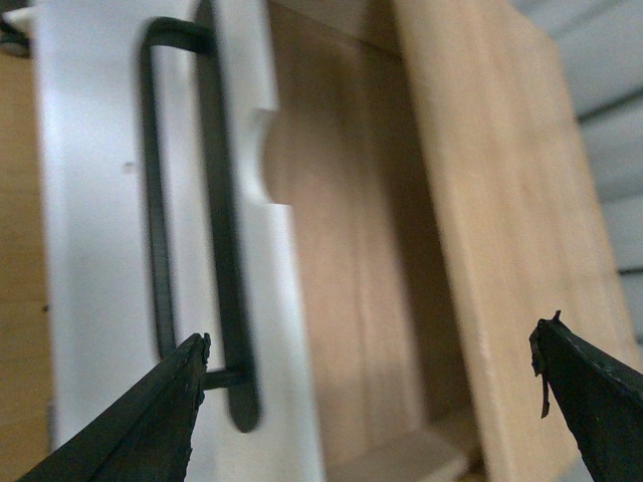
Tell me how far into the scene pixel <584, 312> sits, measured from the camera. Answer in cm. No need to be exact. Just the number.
30

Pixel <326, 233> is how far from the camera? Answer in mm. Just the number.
265

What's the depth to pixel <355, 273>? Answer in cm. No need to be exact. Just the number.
27

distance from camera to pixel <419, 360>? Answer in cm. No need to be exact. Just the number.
29

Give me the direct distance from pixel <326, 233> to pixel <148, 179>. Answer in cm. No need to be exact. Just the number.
13

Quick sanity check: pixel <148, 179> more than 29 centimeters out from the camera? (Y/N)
N

